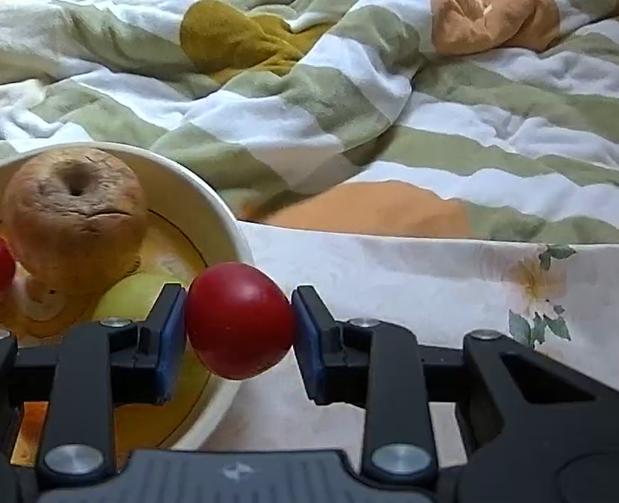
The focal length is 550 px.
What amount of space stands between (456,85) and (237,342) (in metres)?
0.592

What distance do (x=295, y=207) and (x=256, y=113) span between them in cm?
9.4

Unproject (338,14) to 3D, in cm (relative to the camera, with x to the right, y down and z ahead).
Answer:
(4.4, -30.4, 67.7)

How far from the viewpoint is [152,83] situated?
2.028 feet

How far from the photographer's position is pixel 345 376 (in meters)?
0.103

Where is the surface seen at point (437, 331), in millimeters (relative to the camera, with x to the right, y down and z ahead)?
(63, 40, 267)

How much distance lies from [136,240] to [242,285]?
124 millimetres

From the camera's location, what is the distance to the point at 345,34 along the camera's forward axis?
0.588 metres

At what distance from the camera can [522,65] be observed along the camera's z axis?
65.5cm

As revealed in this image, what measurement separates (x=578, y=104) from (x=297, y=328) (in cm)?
62.1

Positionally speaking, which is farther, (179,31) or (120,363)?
(179,31)

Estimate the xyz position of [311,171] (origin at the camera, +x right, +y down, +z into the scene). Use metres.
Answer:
(0.002, -0.074, 0.513)

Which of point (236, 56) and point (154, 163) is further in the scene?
point (236, 56)

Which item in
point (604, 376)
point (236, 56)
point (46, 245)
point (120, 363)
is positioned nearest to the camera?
point (120, 363)

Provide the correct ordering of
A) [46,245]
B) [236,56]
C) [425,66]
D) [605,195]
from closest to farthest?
[46,245] → [605,195] → [236,56] → [425,66]

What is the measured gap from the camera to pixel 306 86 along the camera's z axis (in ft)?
1.682

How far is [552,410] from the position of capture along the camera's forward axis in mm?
70

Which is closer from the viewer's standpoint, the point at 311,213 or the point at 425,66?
the point at 311,213

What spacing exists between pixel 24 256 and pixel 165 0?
20.29 inches

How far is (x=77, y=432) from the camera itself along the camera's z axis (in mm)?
64

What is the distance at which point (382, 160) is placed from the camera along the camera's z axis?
55.9cm

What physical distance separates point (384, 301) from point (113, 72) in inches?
19.93

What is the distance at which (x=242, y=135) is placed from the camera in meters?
0.493
